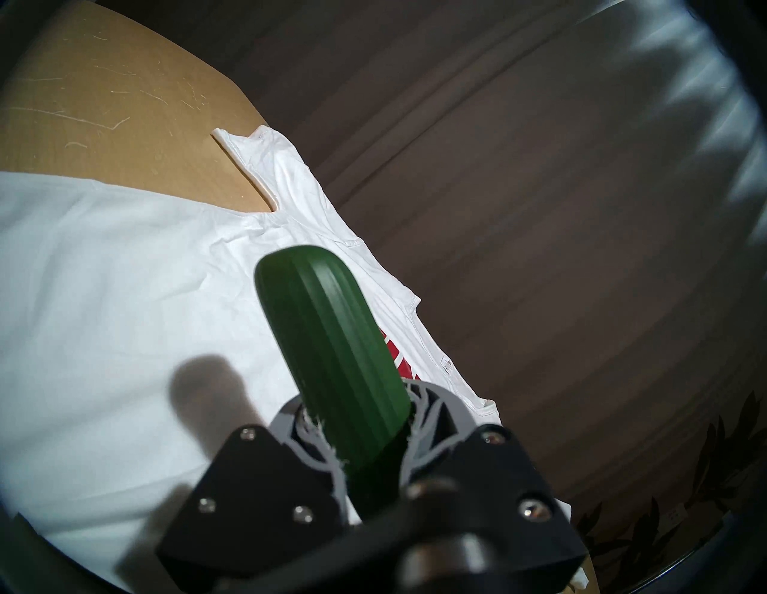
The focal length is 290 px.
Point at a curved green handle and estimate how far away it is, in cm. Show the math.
Location: (326, 330)
Edges: (300, 393), (390, 354)
Apparent size = sqrt((390 - 300)^2 + (393 - 354)^2) = 98 px
Real size ≈ 3.0 cm
Depth = focal length * real size / apparent size = 290 * 3.0 / 98 = 8.9 cm
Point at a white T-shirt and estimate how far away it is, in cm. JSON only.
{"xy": [131, 318], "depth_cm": 9.9}
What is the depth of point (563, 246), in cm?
93.8
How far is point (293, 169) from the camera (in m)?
0.34
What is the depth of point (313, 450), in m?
0.08
